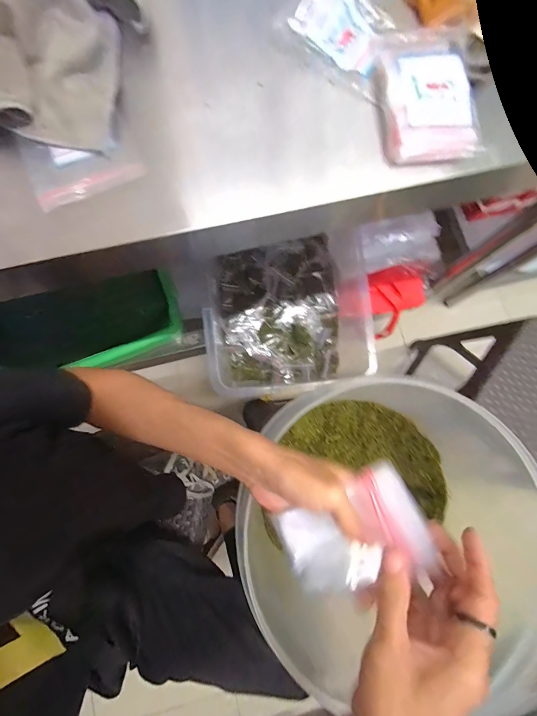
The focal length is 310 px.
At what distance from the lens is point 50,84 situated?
0.28 meters

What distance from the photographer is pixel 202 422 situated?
0.871 feet

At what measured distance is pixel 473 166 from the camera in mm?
296

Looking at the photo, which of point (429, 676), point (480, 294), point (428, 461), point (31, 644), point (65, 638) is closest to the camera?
point (429, 676)

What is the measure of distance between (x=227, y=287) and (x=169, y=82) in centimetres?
46.0

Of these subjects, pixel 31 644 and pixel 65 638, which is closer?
pixel 31 644

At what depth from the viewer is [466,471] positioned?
2.800 feet

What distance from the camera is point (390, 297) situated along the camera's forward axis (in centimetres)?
86.5

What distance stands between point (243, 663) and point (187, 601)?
0.12 metres

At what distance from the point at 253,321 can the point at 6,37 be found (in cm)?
55.5

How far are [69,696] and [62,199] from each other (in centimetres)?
43.6

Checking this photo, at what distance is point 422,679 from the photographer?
17.4 centimetres

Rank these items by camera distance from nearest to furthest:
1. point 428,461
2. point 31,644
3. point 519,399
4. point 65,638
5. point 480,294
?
point 31,644 < point 65,638 < point 428,461 < point 519,399 < point 480,294

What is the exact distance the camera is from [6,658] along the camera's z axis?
239 mm

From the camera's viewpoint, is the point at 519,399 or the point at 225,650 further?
the point at 519,399

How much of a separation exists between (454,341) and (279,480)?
0.87 m

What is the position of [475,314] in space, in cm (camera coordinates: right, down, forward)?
(89.1, -18.5, 132.0)

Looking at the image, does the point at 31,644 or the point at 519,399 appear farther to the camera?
the point at 519,399

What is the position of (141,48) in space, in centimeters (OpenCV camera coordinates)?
(-12.9, -31.5, 31.3)

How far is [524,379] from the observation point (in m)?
0.60

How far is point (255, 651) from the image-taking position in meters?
0.47

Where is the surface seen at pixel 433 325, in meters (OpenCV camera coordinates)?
(0.762, -0.149, 1.418)
